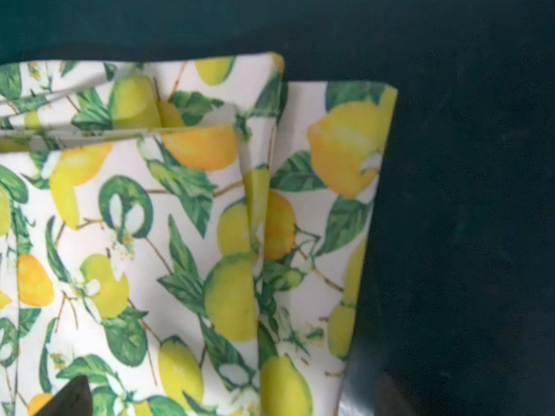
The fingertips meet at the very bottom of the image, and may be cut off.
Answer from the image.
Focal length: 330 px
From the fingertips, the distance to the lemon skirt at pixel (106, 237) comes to 0.06 metres.
